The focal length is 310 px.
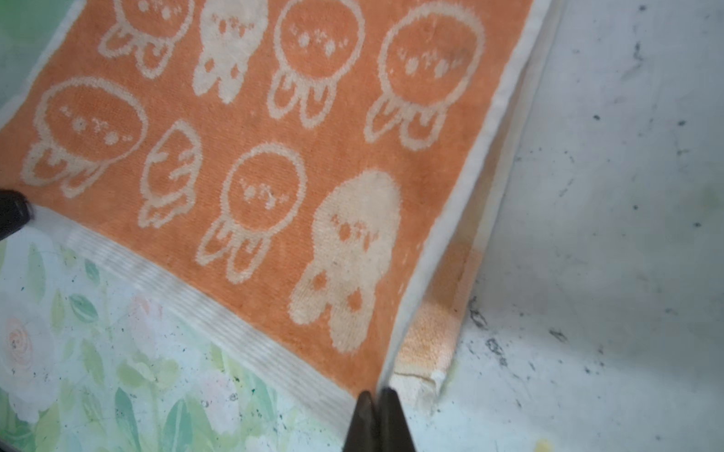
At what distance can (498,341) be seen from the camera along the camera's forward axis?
0.447 feet

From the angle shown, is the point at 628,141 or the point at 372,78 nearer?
the point at 628,141

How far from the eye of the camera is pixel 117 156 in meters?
0.190

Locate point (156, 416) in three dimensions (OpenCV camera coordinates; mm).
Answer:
(-147, 128, 227)

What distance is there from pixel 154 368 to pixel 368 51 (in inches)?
9.56

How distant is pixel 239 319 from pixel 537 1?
0.189 m

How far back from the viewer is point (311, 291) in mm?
150

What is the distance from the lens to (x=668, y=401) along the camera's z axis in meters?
0.112

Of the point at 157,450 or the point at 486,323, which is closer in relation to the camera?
the point at 486,323

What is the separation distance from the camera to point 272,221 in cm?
16.0

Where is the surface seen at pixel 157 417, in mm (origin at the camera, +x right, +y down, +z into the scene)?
(-147, 129, 227)

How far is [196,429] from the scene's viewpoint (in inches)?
8.38

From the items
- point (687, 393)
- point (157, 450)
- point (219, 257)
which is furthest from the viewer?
point (157, 450)

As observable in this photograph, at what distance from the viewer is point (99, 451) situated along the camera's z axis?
10.05 inches

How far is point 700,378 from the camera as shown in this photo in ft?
0.356

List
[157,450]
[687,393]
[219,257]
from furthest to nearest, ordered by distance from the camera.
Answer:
[157,450] → [219,257] → [687,393]

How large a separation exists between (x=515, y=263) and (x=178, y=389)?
0.230 metres

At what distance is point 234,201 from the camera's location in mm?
168

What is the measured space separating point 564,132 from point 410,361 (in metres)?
0.120

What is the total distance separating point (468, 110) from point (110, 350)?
0.975 ft

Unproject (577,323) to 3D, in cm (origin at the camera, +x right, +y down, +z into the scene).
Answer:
(9.1, 3.9, 12.4)

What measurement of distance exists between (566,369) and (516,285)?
3.9cm

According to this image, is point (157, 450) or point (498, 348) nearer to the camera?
point (498, 348)
